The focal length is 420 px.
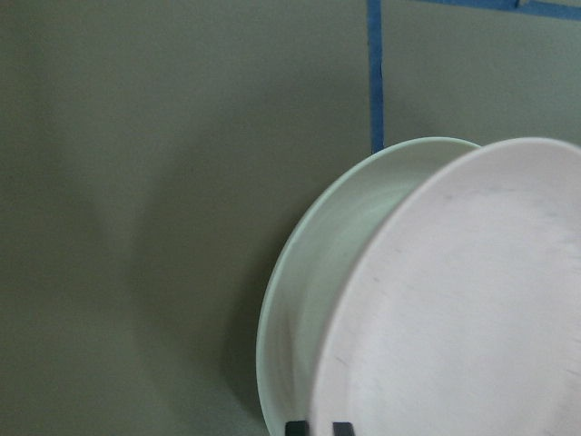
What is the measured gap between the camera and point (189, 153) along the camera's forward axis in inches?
8.21

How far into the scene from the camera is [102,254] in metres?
0.197

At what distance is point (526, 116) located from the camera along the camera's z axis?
309mm

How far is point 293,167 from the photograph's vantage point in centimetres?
23.4

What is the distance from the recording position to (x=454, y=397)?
0.672 feet

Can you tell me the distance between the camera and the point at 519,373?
0.221 meters

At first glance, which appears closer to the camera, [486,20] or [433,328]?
[433,328]

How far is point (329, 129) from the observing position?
0.788 feet

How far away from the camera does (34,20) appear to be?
17.5 cm

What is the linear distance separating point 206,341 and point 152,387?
0.112 ft

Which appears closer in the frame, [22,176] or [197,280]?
[22,176]

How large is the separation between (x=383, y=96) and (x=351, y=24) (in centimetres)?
4.5

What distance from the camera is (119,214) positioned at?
19.8 cm

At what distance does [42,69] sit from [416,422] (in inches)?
8.99

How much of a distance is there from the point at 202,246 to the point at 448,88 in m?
0.186

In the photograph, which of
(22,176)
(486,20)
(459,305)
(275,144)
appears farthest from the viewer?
(486,20)

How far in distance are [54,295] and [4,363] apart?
0.036 meters

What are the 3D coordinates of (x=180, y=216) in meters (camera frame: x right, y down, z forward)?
(-0.055, -0.002, 0.210)

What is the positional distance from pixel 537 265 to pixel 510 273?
18 mm

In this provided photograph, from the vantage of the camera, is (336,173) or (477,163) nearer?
(477,163)

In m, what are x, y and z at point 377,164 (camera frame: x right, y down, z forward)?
(0.048, -0.031, 0.233)

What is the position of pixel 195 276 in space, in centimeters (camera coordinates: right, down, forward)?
(-4.9, 2.9, 21.7)

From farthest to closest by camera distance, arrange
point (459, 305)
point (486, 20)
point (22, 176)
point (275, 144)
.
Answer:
point (486, 20), point (275, 144), point (459, 305), point (22, 176)
